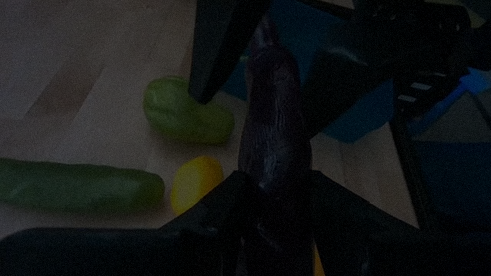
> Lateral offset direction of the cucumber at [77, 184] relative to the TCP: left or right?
Left
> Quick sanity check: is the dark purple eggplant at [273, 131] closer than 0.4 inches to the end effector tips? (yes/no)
No
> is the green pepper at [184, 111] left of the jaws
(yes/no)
Yes
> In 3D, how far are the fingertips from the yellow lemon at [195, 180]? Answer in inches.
5.0 inches
